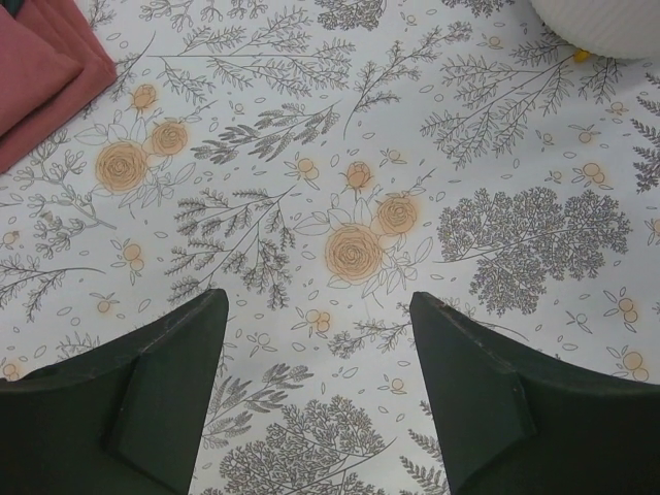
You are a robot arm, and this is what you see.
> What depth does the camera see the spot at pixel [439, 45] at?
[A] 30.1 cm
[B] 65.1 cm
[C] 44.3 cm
[A]
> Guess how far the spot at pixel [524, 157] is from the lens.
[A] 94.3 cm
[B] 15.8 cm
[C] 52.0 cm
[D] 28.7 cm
[D]
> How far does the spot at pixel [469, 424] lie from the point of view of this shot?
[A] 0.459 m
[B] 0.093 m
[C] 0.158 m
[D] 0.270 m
[B]
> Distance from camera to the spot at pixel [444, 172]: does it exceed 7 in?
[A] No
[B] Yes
[B]
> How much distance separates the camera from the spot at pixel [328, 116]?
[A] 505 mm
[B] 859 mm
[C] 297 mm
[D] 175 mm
[C]
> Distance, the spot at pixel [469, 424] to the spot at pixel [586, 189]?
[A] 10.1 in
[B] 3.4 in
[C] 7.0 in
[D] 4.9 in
[A]
